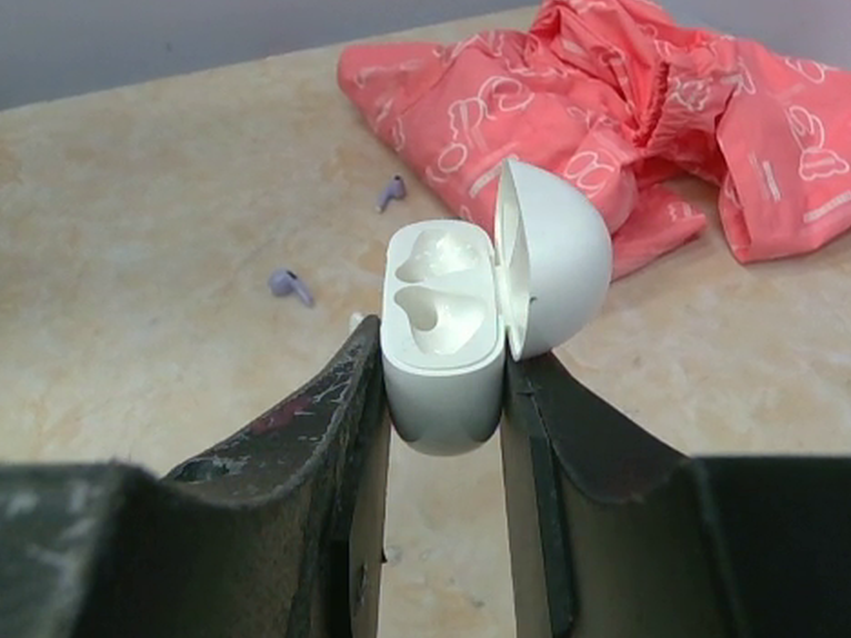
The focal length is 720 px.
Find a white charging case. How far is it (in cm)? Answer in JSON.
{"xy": [466, 295], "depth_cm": 12.1}
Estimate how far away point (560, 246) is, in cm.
11.0
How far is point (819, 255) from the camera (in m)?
0.49
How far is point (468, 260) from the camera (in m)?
0.13
